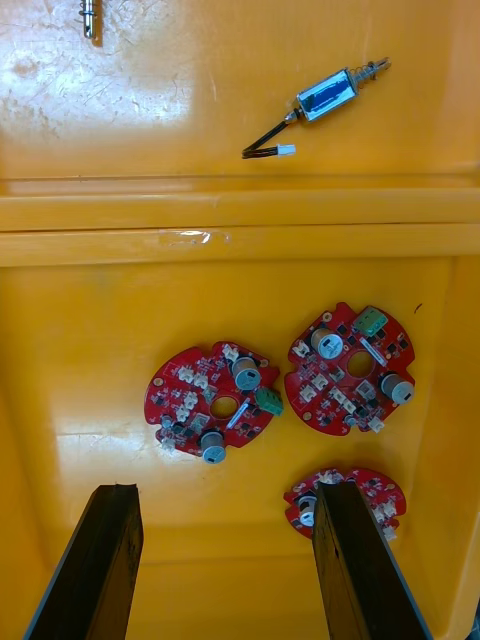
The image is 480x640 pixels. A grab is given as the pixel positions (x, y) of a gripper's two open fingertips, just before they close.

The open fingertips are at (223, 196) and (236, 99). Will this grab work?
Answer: No

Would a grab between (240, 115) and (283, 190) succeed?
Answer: Yes

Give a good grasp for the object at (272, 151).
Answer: [[261, 127], [262, 179]]

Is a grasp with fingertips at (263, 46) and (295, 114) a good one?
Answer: No

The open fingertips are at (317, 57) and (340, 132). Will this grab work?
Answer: Yes

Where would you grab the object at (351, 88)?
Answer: [[298, 70], [326, 137]]

